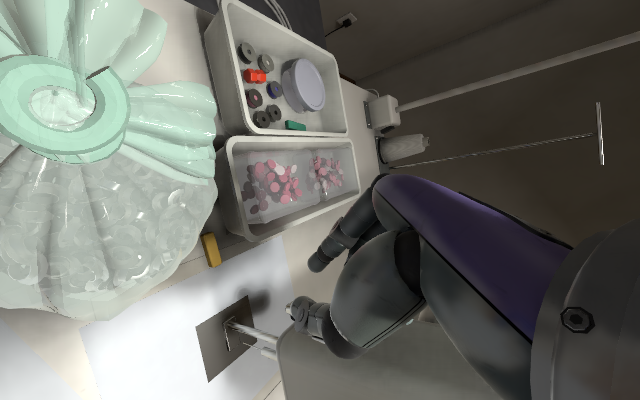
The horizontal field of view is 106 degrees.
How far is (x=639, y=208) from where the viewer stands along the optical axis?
1.387 meters

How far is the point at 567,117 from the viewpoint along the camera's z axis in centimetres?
148.5

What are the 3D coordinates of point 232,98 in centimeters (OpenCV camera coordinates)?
(-8.7, -10.0, 23.9)

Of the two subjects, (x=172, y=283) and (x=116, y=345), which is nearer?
(x=116, y=345)

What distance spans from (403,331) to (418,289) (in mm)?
107

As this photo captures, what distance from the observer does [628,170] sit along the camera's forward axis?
4.546 feet

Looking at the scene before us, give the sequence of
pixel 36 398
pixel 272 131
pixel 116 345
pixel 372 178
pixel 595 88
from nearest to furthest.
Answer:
pixel 36 398, pixel 116 345, pixel 272 131, pixel 372 178, pixel 595 88

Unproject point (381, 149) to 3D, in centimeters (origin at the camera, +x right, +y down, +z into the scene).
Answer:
(15.9, -13.1, 62.5)

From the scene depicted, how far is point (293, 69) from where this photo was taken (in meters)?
0.323

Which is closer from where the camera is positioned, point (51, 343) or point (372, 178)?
point (51, 343)

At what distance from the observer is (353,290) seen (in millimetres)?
86

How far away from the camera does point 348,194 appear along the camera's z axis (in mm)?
423

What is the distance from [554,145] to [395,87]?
1148 millimetres

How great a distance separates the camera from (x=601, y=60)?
1.372 m

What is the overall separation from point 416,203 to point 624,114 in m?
2.161

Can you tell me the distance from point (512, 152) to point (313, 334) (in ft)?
6.783

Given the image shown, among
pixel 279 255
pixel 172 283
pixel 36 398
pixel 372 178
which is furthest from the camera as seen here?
pixel 372 178

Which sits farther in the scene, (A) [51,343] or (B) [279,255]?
(B) [279,255]

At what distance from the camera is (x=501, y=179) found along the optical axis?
5.637 ft

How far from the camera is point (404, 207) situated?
0.091 metres

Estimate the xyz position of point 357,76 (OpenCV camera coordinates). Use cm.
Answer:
(32.5, -107.1, 209.2)

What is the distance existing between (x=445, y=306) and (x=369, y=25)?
169.0cm

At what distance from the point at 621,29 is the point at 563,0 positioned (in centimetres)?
33.7
